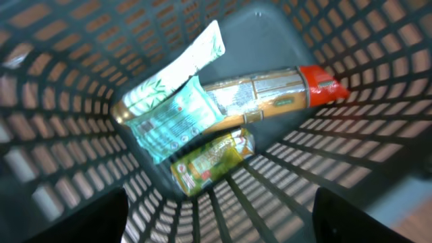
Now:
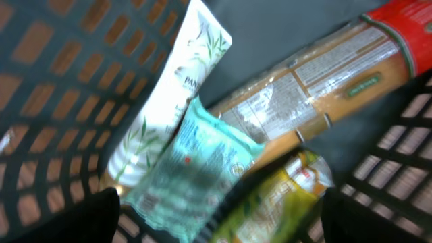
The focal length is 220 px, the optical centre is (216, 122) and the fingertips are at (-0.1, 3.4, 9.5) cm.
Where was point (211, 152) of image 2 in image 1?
[194, 109]
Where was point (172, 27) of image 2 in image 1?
[194, 30]
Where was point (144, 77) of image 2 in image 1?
[164, 51]
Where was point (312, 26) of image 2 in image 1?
[271, 62]
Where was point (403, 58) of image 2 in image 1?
[306, 95]
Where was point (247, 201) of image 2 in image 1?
[204, 145]
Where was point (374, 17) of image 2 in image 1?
[301, 70]
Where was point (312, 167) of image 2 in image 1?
[246, 137]
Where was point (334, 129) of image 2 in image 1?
[264, 124]
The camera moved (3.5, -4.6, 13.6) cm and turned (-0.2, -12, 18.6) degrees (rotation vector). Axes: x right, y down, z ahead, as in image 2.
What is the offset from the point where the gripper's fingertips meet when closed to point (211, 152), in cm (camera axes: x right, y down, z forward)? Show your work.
Match in image 1: (194, 109)
Lens distortion: small
With the camera's turn undone = (194, 109) rotated by (0.2, 12, -18.6) degrees = (236, 109)
Shift in y = 109 − 152 = -43 px
Pixels from centre = 109 − 122 = -13 px
Depth = (focal length × move down − pixels from centre × move ahead) ÷ shift = (220 × (-4.6) − (-13) × 13.6) ÷ (-43) = (-1012 − (-176.8)) ÷ (-43) = -835.2 ÷ (-43) = 19.4 cm
Right of the camera = (x − centre x) × depth ÷ focal length = (211 − 216) × 19.4 ÷ 220 = -0.4 cm
Down from the camera = (y − centre y) × depth ÷ focal length = (152 − 122) × 19.4 ÷ 220 = 2.6 cm
Offset = (right, down, depth) − fingertips = (-0.4, 2.6, 19.4) − (-0.1, 3.4, 9.5) = (-0.3, -0.8, 9.9) cm
Is that point where the fingertips would close? no
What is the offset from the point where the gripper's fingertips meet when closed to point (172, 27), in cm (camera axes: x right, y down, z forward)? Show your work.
Match in image 1: (194, 30)
Lens distortion: small
With the camera's turn undone = (194, 30) rotated by (0.2, 12, -18.6) degrees = (211, 35)
Shift in x = 211 − 172 = 39 px
Pixels from centre = 211 − 216 = -5 px
Depth = (focal length × move right − pixels from centre × move ahead) ÷ shift = (220 × 3.5 − (-5) × 13.6) ÷ 39 = (770 − (-68)) ÷ 39 = 838 ÷ 39 = 21.5 cm
Right of the camera = (x − centre x) × depth ÷ focal length = (172 − 216) × 21.5 ÷ 220 = -4.3 cm
Down from the camera = (y − centre y) × depth ÷ focal length = (27 − 122) × 21.5 ÷ 220 = -9.3 cm
Offset = (right, down, depth) − fingertips = (-4.3, -9.3, 21.5) − (-0.1, 3.4, 9.5) = (-4.2, -12.7, 12.0) cm
Is that point where the fingertips would close? no
